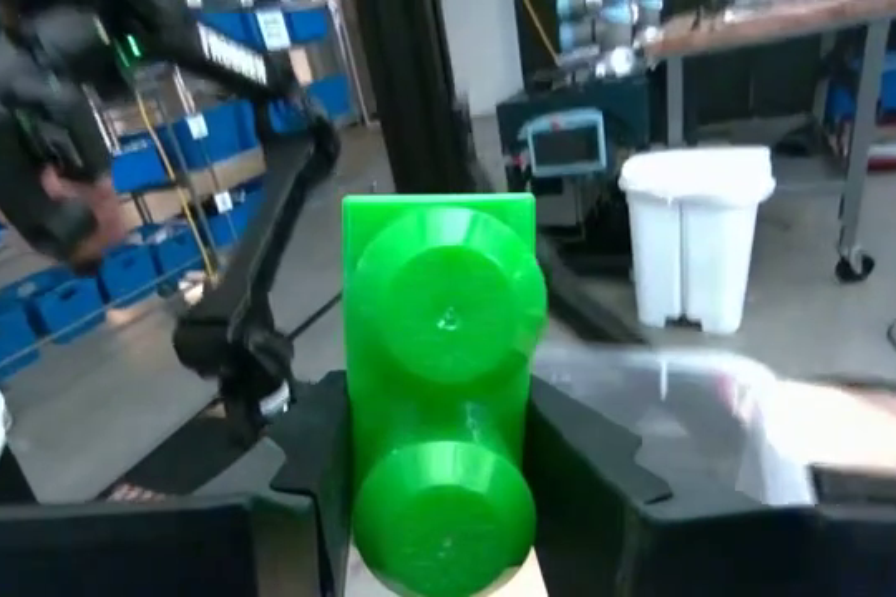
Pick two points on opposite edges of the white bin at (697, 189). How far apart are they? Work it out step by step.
Real span ≈ 65.7 cm
Edges: (695, 148), (702, 329)
Span in the image = √((702 - 695)² + (329 - 148)²) = 181 px
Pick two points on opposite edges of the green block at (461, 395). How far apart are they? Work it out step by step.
Real span ≈ 2.9 cm
Edges: (350, 397), (528, 394)
Span in the image = √((528 - 350)² + (397 - 394)²) = 178 px
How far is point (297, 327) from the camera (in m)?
2.639
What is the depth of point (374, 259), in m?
0.082
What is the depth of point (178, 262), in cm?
312.0
